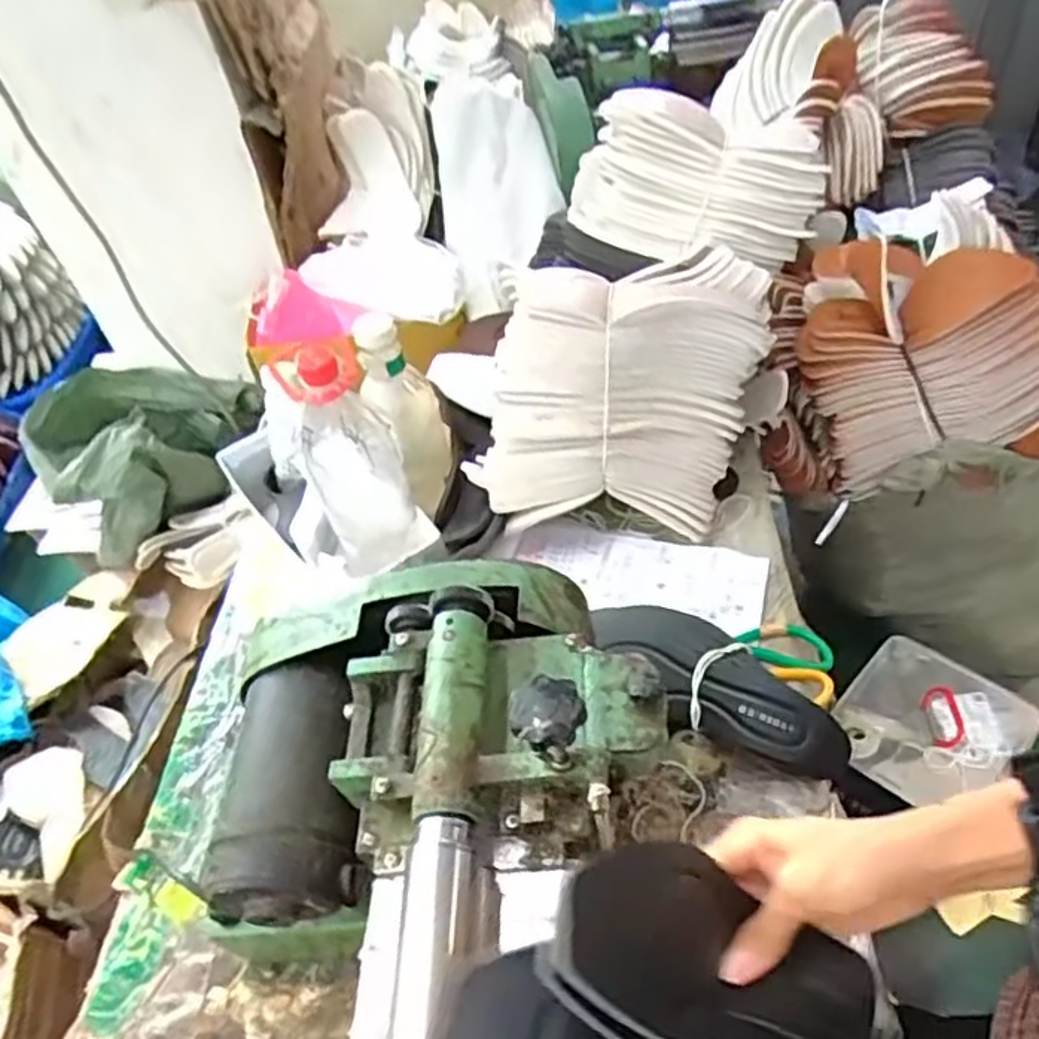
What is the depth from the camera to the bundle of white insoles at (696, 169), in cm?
92.7
